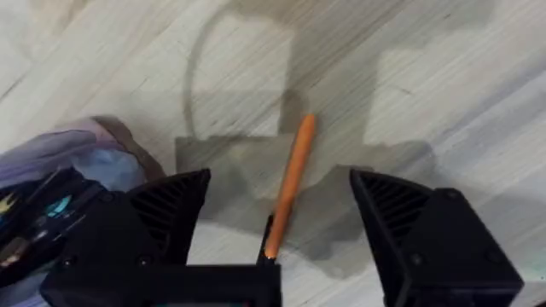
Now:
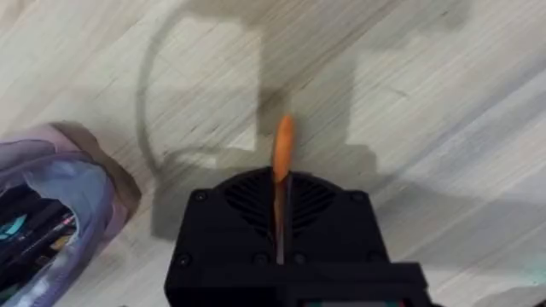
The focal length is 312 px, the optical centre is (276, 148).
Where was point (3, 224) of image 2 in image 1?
[52, 203]
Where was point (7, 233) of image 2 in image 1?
[55, 211]
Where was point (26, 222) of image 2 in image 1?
[71, 201]
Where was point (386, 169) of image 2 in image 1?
[392, 162]
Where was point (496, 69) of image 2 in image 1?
[499, 68]
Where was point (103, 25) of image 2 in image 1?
[138, 30]
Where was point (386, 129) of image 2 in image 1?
[391, 124]
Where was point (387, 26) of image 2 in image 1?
[392, 29]
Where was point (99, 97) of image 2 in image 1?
[133, 94]
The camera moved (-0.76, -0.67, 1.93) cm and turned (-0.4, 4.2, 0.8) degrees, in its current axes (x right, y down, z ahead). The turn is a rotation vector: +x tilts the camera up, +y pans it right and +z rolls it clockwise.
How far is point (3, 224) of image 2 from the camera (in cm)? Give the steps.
In image 1: (52, 203)
Lens distortion: small
Without the rotation = (52, 203) rotated by (0.4, -4.2, -0.8) degrees = (17, 207)
Disparity in y = 207 - 224 = -17 px
Pixels from centre = 207 - 148 = 59 px
Depth = (focal length × move down - pixels from centre × move ahead) / disparity = (312 × (-0.67) - 59 × 1.93) / (-17) = (-209.04 - 113.87) / (-17) = -322.91 / (-17) = 19.0 cm
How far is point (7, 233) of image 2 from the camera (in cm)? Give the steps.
In image 1: (55, 211)
Lens distortion: small
Without the rotation = (55, 211) rotated by (0.4, -4.2, -0.8) degrees = (20, 216)
Disparity in y = 216 - 233 = -17 px
Pixels from centre = 216 - 148 = 68 px
Depth = (focal length × move down - pixels from centre × move ahead) / disparity = (312 × (-0.67) - 68 × 1.93) / (-17) = (-209.04 - 131.24) / (-17) = -340.28 / (-17) = 20.0 cm
